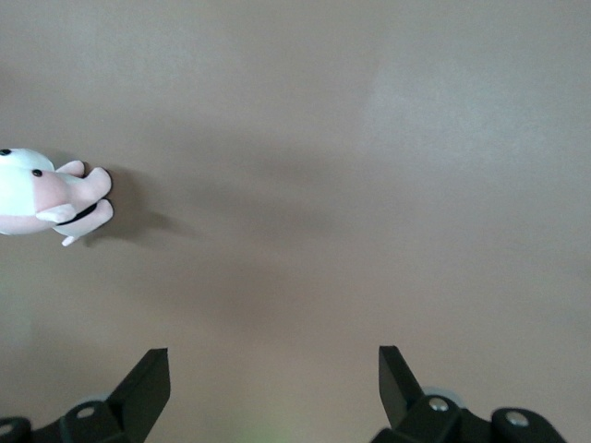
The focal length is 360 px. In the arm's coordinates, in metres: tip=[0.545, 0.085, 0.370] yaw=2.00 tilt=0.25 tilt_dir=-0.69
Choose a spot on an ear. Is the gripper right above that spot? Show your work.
Ear: at (58, 214)
Where the gripper would land: (346, 207)
Gap right in the image: about -0.357 m
Gap up in the image: about 0.005 m
Image right, in the arm's axes = (cos(yaw), sin(yaw)) = (cos(2.00), sin(2.00)) = (-0.416, 0.909)
Image up, in the arm's axes = (-sin(yaw), cos(yaw)) = (-0.909, -0.416)
Move = gap right * image right + gap up * image up = -0.357 * (-0.416, 0.909) + 0.005 * (-0.909, -0.416) = (0.144, -0.327) m
Goal = tip + move = (0.545, 0.085) + (0.144, -0.327) = (0.689, -0.242) m
Distance to move = sqrt(0.144^2 + (-0.327)^2) = 0.357 m
Lined up (within 0.02 m)? 0.357 >= 0.02, so no
